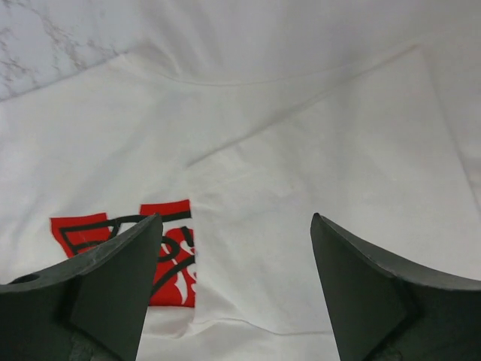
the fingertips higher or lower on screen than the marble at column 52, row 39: lower
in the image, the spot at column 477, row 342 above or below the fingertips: below
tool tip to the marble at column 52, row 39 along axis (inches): 6.1
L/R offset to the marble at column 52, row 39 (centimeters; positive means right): -14.4
